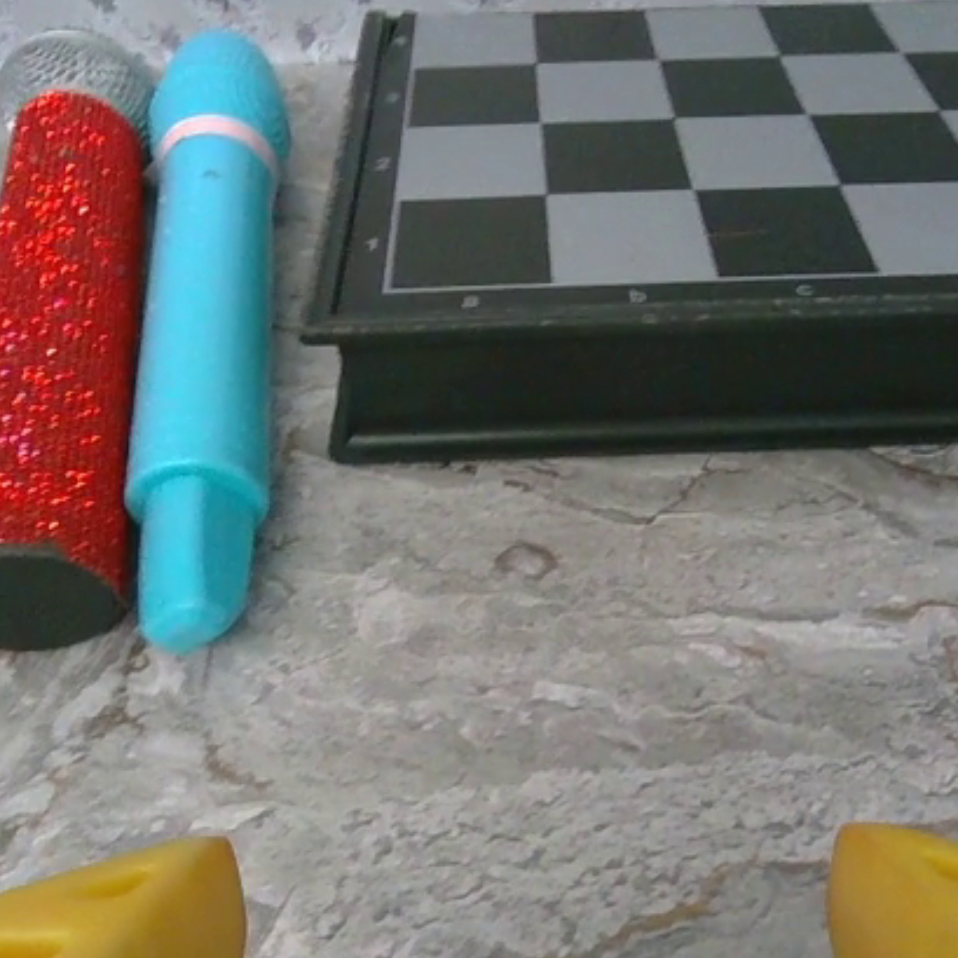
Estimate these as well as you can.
TCP correction for the blue tube - left: 75 millimetres, then up: 6 millimetres
side shift to align with the red glitter microphone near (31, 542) - left: 100 millimetres
distance from camera to the red glitter microphone - 183 millimetres
the blue tube distance to camera - 212 millimetres
